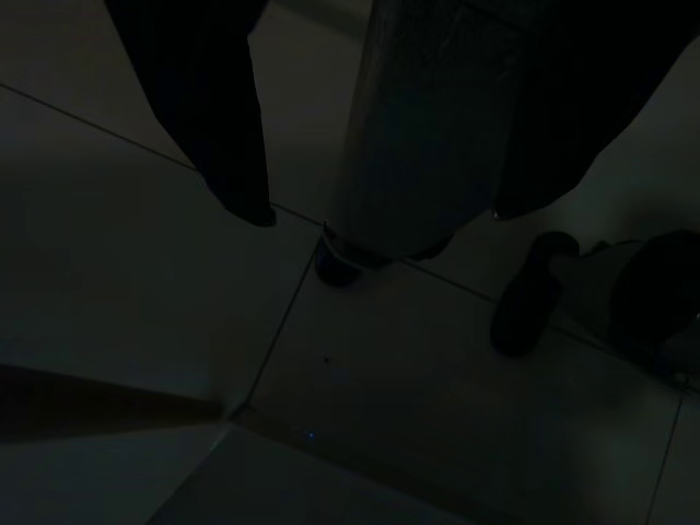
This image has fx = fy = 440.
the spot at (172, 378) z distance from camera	52.0 centimetres
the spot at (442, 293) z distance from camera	56.1 centimetres
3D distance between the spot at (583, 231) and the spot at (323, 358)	39.1 centimetres
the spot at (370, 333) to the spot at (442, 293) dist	10.7 centimetres
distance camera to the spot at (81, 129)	55.3 centimetres
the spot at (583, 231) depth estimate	58.3 centimetres
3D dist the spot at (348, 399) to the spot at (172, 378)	21.6 centimetres
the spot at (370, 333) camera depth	54.9 centimetres
